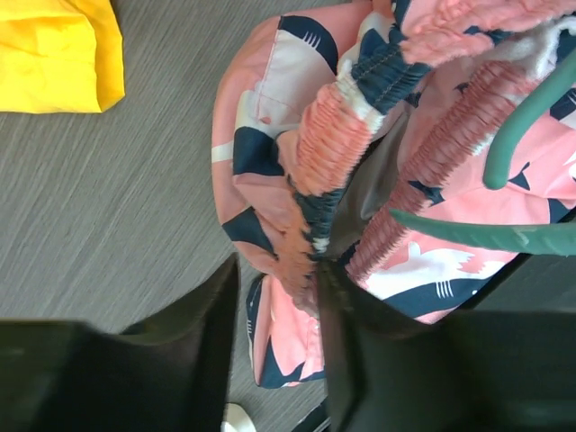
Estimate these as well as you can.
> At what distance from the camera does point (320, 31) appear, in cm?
17.5 cm
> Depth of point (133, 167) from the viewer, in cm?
25.0 cm
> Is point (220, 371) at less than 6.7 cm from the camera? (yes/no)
no
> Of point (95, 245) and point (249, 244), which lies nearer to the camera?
point (249, 244)
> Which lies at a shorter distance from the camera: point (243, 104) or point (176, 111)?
point (243, 104)
